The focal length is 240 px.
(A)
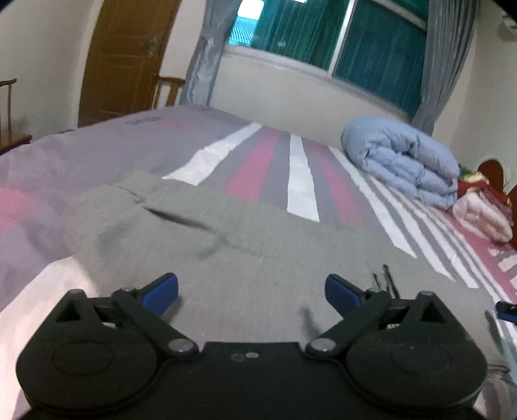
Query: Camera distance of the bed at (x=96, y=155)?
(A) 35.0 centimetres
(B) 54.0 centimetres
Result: (A) 35.0 centimetres
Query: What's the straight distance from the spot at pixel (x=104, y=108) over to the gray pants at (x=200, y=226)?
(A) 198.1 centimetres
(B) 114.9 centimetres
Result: (A) 198.1 centimetres
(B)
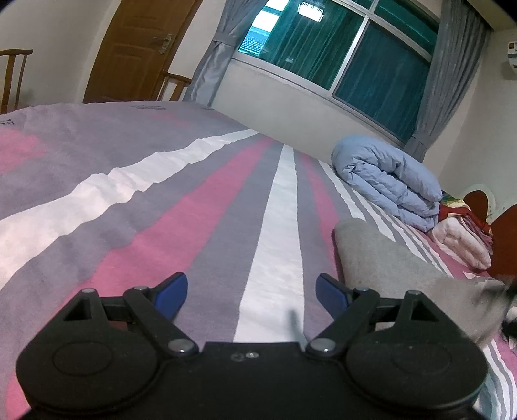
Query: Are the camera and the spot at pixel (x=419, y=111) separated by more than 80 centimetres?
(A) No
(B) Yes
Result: (B) Yes
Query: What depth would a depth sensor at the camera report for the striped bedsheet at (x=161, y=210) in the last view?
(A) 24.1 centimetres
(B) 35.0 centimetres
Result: (A) 24.1 centimetres
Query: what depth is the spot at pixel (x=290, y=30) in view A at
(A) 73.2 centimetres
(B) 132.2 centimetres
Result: (B) 132.2 centimetres
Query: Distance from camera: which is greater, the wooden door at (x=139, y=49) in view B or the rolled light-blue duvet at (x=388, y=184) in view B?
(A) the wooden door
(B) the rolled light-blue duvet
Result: (A) the wooden door
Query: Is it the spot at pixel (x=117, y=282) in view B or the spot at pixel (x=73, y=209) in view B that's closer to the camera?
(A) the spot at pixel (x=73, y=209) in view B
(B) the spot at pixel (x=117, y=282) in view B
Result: (B) the spot at pixel (x=117, y=282) in view B
